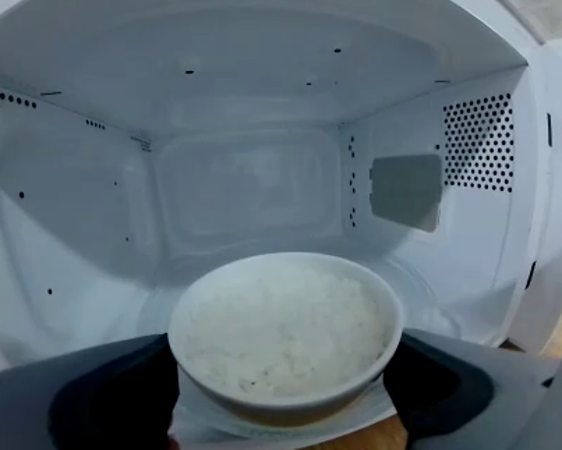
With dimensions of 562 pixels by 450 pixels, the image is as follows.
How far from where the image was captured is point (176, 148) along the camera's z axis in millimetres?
262

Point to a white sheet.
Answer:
(254, 428)

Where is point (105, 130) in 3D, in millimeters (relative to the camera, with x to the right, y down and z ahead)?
(-173, -95, 164)

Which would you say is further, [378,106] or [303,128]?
[303,128]

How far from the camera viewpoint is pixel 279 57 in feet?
0.43

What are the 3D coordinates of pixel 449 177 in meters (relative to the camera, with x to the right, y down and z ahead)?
(0.139, -0.041, 0.145)

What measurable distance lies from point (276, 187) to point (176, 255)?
0.18m

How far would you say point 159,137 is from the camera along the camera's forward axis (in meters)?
0.24

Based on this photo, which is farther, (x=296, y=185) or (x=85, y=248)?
(x=296, y=185)

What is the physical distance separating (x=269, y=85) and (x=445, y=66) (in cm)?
14.2

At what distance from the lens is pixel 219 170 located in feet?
0.93

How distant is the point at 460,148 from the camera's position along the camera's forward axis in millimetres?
128

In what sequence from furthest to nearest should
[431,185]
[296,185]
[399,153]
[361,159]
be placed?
[296,185], [361,159], [399,153], [431,185]

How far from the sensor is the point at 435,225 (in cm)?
16.5

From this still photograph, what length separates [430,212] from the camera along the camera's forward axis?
0.557 feet

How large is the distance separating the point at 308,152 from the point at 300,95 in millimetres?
109

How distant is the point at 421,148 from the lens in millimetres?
167

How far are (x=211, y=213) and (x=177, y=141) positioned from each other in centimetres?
11.1
